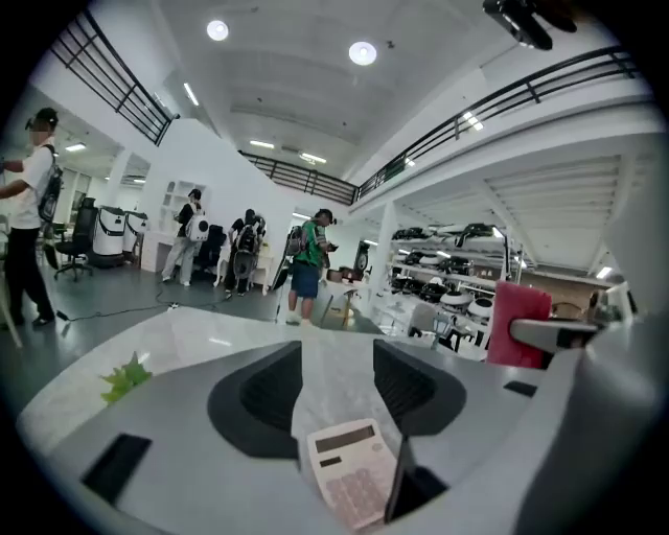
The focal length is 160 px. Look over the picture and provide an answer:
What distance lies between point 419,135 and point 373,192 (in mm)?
2046

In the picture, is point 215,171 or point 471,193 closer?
point 471,193

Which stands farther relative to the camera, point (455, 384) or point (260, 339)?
point (260, 339)

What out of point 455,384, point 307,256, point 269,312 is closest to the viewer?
point 455,384

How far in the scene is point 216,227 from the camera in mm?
2692

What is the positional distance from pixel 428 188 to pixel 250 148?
20.499 ft

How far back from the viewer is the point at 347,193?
5092 mm

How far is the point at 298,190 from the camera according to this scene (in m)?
4.51

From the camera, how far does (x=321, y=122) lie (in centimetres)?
410.5

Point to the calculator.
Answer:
[350,474]

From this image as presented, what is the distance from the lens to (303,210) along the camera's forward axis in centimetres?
473.4

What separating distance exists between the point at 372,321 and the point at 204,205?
4048 mm

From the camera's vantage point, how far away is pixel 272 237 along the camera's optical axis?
10.486ft

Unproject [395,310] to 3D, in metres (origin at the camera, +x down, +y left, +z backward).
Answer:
(0.785, -0.993, -2.611)

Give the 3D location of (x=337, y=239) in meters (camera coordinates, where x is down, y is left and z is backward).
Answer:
(-0.896, 0.050, -5.359)

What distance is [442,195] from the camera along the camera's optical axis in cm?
227.7

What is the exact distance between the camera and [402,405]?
0.193ft

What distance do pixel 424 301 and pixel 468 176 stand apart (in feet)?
5.51
